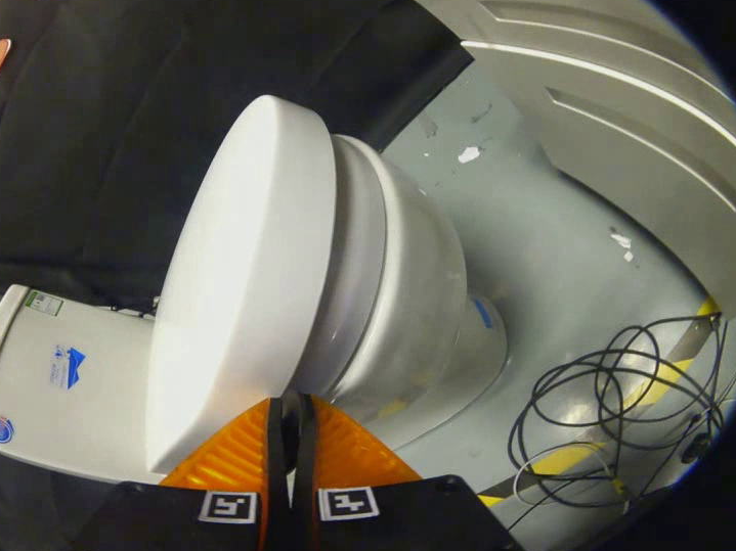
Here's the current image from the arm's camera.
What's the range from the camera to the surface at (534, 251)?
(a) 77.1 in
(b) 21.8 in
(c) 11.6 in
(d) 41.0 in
b
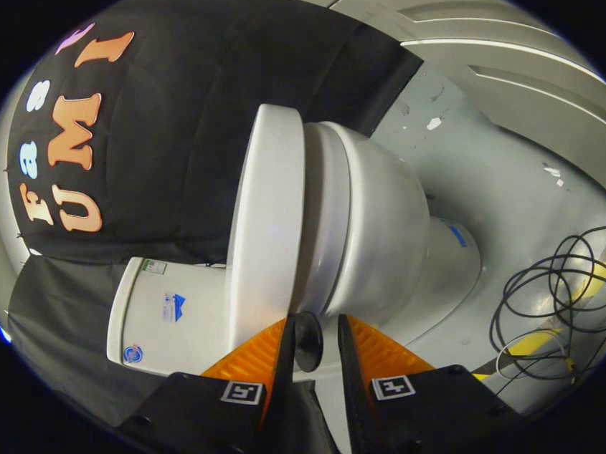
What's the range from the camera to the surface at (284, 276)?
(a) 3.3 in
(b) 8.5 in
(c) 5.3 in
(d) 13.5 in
c
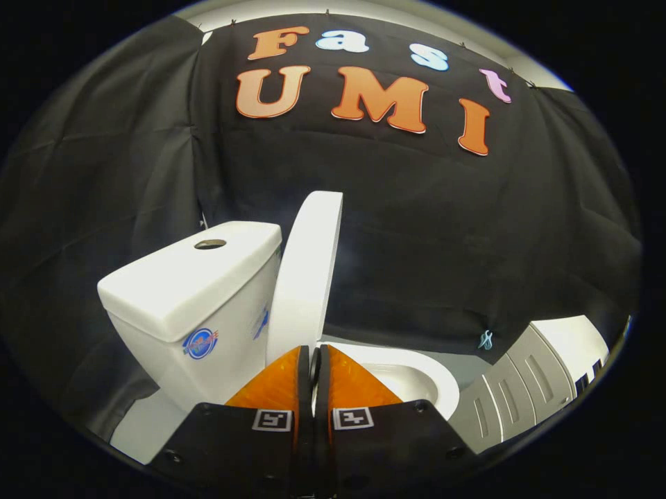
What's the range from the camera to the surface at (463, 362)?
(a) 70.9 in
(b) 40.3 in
b
